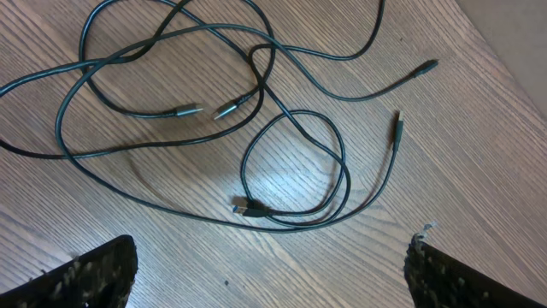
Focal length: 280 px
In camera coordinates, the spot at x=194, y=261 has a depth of 0.318 m.
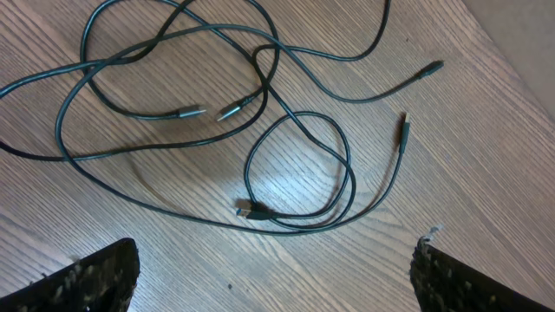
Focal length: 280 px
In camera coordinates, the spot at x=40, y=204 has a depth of 0.288 m.
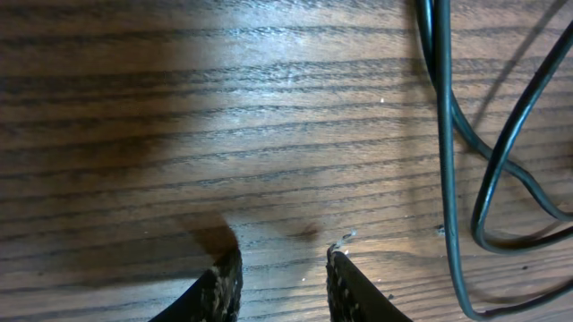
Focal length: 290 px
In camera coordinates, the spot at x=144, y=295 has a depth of 0.089 m.
